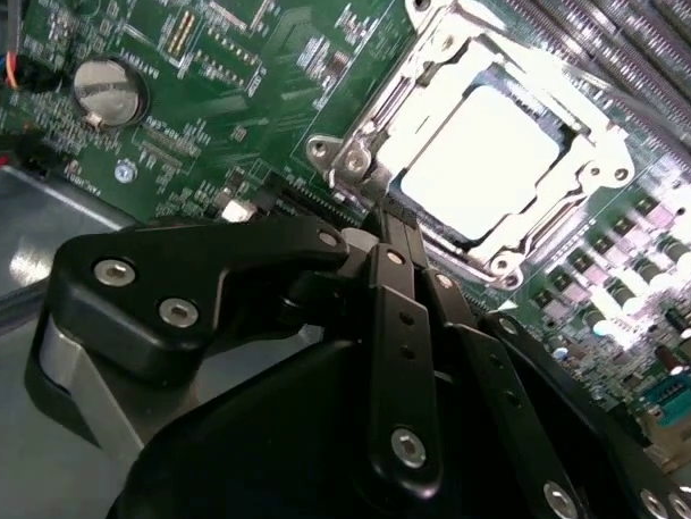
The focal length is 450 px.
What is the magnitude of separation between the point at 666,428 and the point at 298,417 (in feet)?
0.72

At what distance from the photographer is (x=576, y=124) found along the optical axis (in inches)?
5.83

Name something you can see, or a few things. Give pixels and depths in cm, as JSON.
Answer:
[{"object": "green motherboard", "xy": [218, 91], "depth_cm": 14.7}, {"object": "cpu cover", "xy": [557, 97], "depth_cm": 14.5}, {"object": "round coin battery", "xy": [109, 90], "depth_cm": 14.2}]

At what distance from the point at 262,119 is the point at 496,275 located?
105 mm

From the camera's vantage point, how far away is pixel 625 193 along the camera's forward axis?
164 mm

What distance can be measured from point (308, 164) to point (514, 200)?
0.07 metres

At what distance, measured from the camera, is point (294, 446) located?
6.6 centimetres

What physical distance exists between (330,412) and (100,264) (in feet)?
0.15

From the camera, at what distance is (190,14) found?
136 mm

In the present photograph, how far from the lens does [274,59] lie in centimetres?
14.2

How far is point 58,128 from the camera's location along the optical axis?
0.501 feet

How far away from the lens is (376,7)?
13.4 centimetres

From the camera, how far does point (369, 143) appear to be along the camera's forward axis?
0.491ft

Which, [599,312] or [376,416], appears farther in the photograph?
[599,312]

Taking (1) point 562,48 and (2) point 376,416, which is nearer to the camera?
(2) point 376,416

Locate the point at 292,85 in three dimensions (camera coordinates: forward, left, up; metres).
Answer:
(0.146, 0.017, 0.057)

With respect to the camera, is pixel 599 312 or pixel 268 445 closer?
pixel 268 445

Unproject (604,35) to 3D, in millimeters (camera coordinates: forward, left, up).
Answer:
(136, -80, 69)
